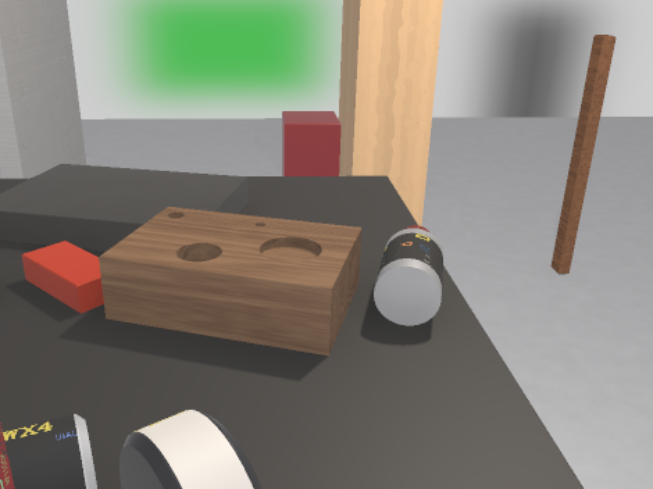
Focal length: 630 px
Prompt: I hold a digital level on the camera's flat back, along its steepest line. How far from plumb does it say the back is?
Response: 23 deg

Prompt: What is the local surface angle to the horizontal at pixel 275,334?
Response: 90 deg

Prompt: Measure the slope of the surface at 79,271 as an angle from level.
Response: 0 deg

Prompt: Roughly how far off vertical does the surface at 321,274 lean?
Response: 90 deg

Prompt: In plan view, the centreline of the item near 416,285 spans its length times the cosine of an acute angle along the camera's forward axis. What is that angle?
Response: 10 deg

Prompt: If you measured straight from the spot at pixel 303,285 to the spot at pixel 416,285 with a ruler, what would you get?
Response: 3.8 in

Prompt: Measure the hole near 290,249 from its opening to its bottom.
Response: 0.3 in

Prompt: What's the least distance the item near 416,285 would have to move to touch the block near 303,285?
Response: 0.8 in

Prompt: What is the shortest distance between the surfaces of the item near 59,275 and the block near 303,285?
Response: 0.2 in

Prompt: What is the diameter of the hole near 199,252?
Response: 1.4 in

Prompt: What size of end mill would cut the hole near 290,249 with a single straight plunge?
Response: 2.0 in

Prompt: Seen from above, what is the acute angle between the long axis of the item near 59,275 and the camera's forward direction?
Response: 52 deg

